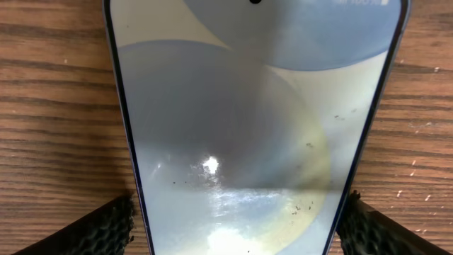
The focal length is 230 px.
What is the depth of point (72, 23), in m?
0.07
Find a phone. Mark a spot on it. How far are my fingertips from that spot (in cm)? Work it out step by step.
Where the fingertips would meet: pixel (224, 209), depth ≈ 9.5 cm
Phone: pixel (250, 75), depth ≈ 6.4 cm
Ahead = object depth − fingertip depth = 6.4 − 9.5 = -3.1 cm
Right of the fingertips ≈ 0.8 cm
Down from the fingertips ≈ -4.8 cm
Distance = √(ahead² + right² + down²) = √((-3.1)² + 0.8² + (-4.8)²) = 5.8 cm
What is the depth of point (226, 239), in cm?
9.4
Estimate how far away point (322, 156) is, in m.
0.08
